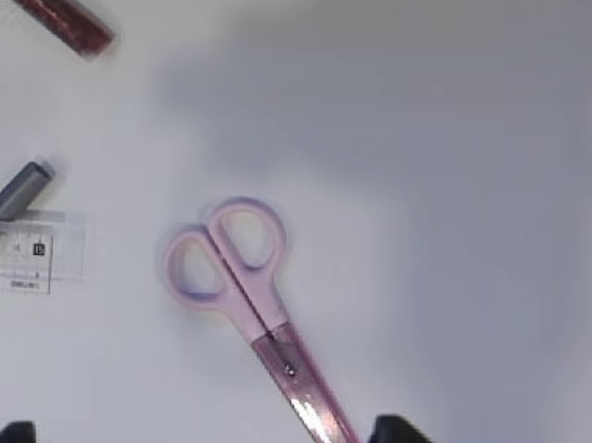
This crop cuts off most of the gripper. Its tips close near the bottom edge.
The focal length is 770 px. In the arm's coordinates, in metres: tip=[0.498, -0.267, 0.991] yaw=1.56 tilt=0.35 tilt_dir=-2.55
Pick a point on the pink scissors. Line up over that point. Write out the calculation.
Pink scissors: at (257, 309)
Where the gripper would land: (287, 275)
Error right in the image ≈ -0.012 m
Error up in the image ≈ -0.014 m
Image right, in the arm's axes = (cos(yaw), sin(yaw)) = (cos(1.56), sin(1.56)) = (0.011, 1.000)
Image up, in the arm's axes = (-sin(yaw), cos(yaw)) = (-1.000, 0.011)
Move = error right × image right + error up × image up = -0.012 × (0.011, 1.000) + (-0.014) × (-1.000, 0.011) = (0.014, -0.012) m
Goal = tip + move = (0.498, -0.267) + (0.014, -0.012) = (0.512, -0.279) m
Distance to move = √(0.014² + (-0.012)²) = 0.018 m
Lined up already (within 0.02 m)? 0.018 < 0.02, so yes
